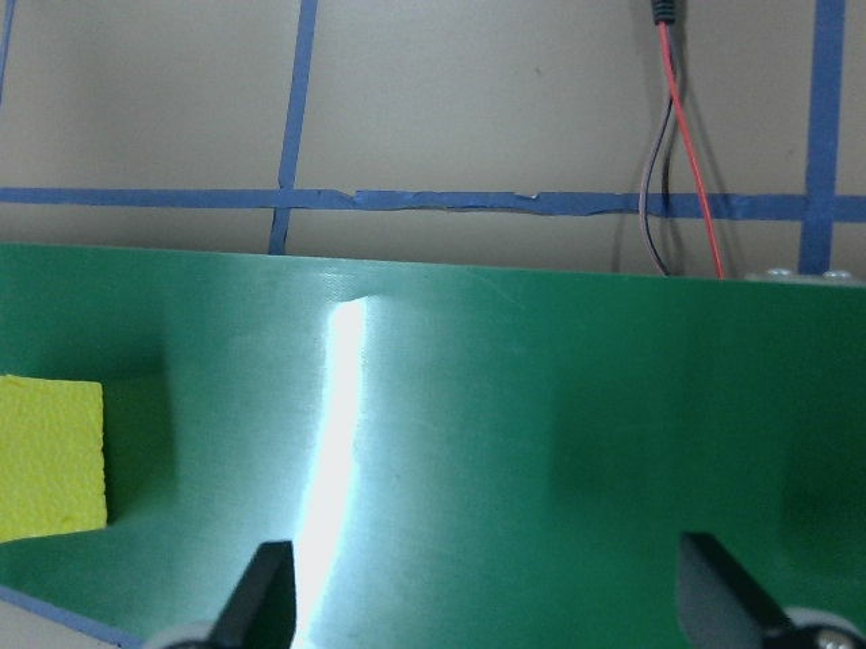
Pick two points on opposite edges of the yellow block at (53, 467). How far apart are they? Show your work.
Physical span: about 6.0 cm
Edges: (53, 380), (53, 533)
Span in pixels = 533 - 380 = 153 px
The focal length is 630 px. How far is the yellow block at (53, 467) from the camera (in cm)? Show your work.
Depth = focal length * physical span / span in pixels = 630 * 6.0 / 153 = 24.7 cm
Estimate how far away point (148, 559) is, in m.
0.240
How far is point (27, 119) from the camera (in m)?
0.401
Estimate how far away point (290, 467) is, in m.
0.223
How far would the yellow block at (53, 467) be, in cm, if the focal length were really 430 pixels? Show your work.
Depth = focal length * physical span / span in pixels = 430 * 6.0 / 153 = 16.9 cm
